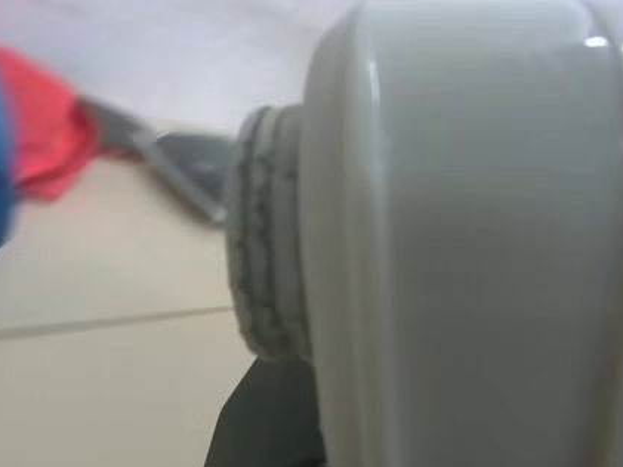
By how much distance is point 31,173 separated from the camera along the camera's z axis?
0.424m

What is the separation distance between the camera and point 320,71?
59 millimetres

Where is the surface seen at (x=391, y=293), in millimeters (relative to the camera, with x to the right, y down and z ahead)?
(7, 5, 53)

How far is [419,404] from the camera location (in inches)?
2.13

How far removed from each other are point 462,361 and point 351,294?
12 mm

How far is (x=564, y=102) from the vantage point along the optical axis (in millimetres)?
52

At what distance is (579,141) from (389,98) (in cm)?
1.8

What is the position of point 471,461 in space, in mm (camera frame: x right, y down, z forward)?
(15, 22, 55)

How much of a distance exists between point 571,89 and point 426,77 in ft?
0.045

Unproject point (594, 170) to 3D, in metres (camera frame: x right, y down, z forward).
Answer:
(0.026, -0.006, 0.051)

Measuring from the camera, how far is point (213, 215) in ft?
1.691

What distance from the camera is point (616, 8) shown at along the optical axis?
5.7 centimetres

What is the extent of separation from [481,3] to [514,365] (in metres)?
0.038

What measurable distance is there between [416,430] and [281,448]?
0.66 inches

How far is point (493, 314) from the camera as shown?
0.171 ft

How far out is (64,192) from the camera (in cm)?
45.6

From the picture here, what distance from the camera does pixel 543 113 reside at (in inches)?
2.06
